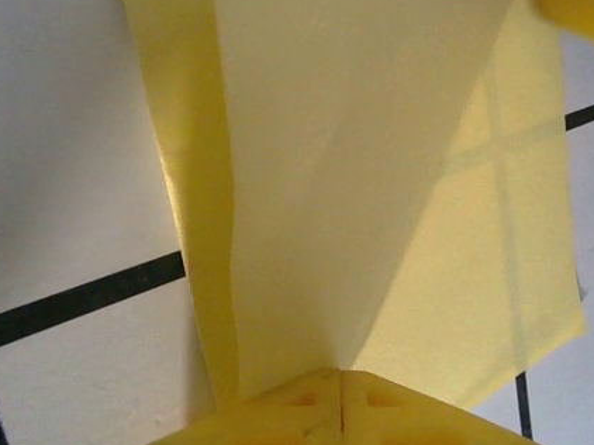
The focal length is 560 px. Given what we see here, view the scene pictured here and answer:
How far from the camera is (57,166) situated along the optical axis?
0.230 ft

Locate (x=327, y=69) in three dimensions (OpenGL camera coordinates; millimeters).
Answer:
(5, 25, -90)

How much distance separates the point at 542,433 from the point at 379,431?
88mm

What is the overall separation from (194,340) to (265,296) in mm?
13

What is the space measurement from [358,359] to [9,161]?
0.213 feet

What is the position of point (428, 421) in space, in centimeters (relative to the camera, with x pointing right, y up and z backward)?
(1.7, -2.6, -7.3)

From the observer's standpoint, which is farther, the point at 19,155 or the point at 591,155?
the point at 591,155

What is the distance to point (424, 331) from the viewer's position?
110 mm

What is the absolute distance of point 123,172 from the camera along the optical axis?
7.5 centimetres

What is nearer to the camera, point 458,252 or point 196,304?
point 196,304

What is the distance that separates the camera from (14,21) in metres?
0.065

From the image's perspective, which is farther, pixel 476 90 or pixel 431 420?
pixel 476 90

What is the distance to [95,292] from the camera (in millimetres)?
75

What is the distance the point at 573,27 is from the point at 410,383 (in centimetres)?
7.0

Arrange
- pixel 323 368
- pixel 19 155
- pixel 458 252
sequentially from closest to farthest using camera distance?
pixel 19 155 → pixel 323 368 → pixel 458 252

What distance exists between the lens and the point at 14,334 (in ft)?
0.230

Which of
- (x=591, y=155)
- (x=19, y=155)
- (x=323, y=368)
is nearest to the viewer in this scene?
(x=19, y=155)

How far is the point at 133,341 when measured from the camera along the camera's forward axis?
0.078 metres

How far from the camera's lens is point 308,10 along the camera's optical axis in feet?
0.284

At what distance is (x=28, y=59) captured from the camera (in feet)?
0.219

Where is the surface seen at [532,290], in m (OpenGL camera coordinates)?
(0.055, -0.016, -0.128)
